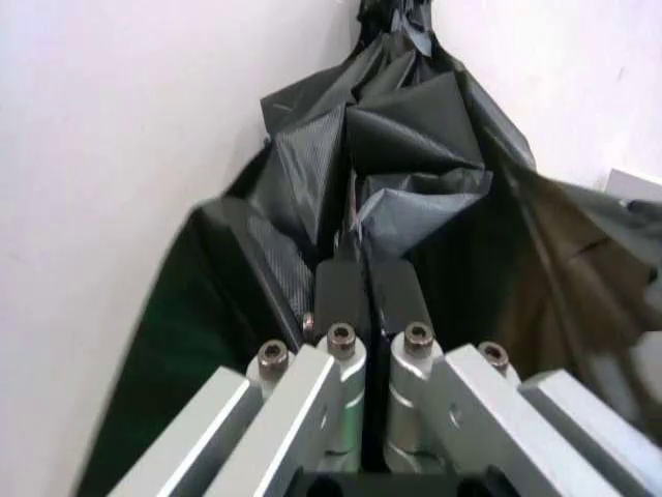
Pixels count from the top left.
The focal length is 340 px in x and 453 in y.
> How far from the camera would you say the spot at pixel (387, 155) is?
0.142 metres
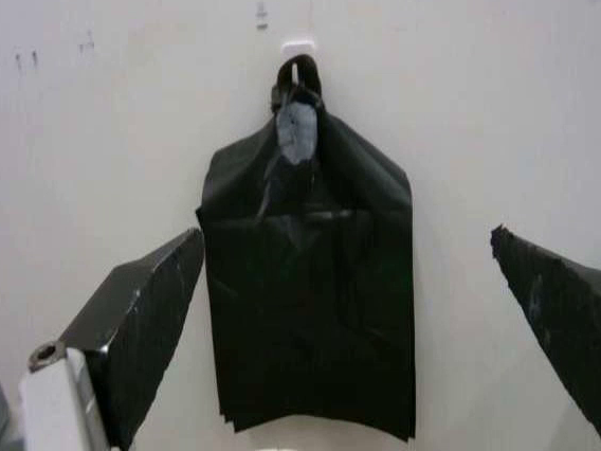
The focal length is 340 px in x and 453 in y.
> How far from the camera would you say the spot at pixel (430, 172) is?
0.506 metres
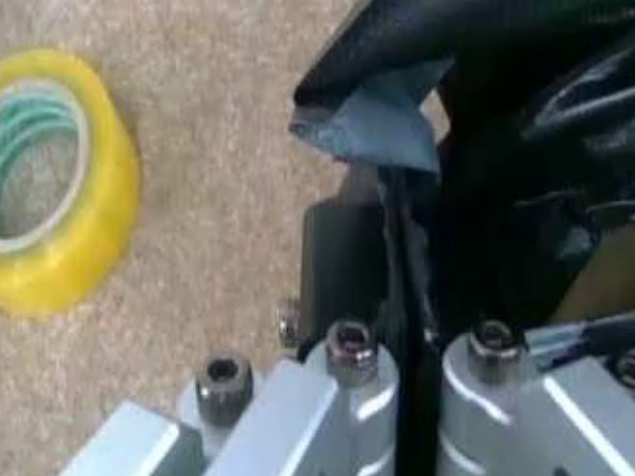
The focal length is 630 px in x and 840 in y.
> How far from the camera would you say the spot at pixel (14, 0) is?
0.457 metres
